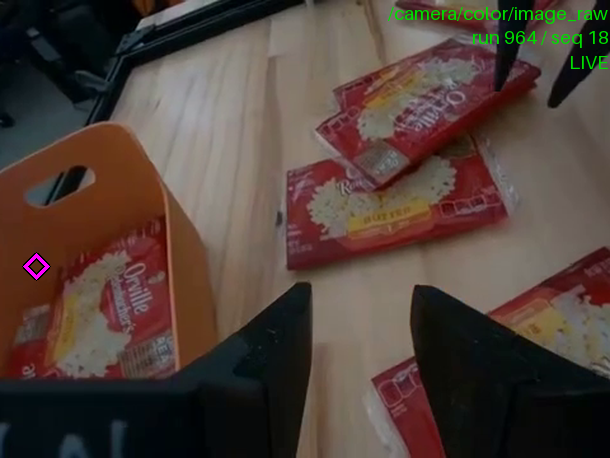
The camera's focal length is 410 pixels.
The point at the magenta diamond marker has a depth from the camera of 34.6 centimeters.
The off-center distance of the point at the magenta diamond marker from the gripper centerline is 26.1 centimeters to the left.
